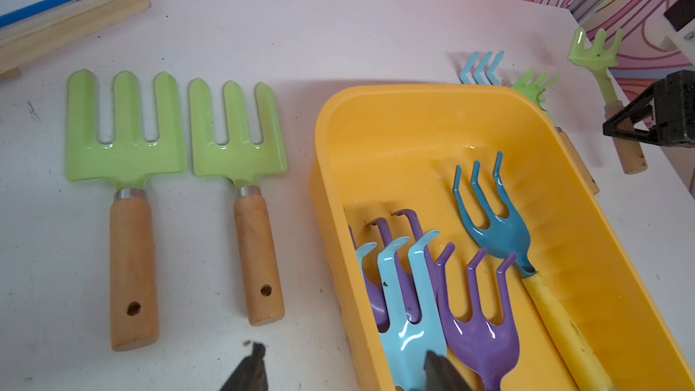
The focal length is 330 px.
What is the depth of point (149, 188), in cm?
22.6
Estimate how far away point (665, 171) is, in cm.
51.5
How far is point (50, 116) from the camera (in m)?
0.221
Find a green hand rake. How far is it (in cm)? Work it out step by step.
Position in the image: (129, 160)
Opposite edges: (121, 350), (128, 72)
Size in pixels = √((128 − 121)² + (350 − 72)²) = 278 px
Real size ≈ 18.4 cm
Distance = focal length × real size ÷ size in pixels = 330 × 18.4 ÷ 278 = 21.8 cm
